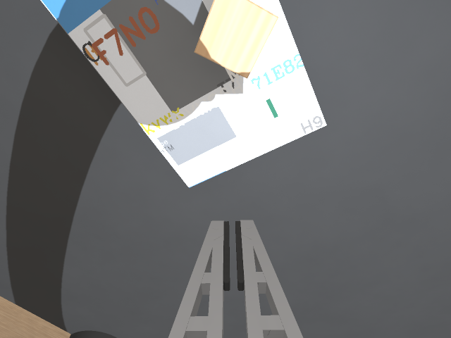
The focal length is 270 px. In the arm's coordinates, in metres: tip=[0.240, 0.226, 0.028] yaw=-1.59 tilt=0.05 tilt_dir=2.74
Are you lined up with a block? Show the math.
Block: pixel (235, 34)
Spot straight below the gripper: (232, 104)
Error right in the image ≈ 0.002 m
Error up in the image ≈ 0.048 m
Image right, in the arm's axes = (cos(yaw), sin(yaw)) = (cos(-1.59), sin(-1.59)) = (-0.019, -1.000)
Image up, in the arm's axes = (-sin(yaw), cos(yaw)) = (1.000, -0.019)
Move = error right × image right + error up × image up = 0.002 × (-0.019, -1.000) + 0.048 × (1.000, -0.019) = (0.048, -0.003) m
Target = tip + move = (0.240, 0.226) + (0.048, -0.003) = (0.288, 0.223) m
Length of the move = √(0.048² + (-0.003)²) = 0.048 m
Lined up (within 0.02 m)? 0.048 ≥ 0.02, so no
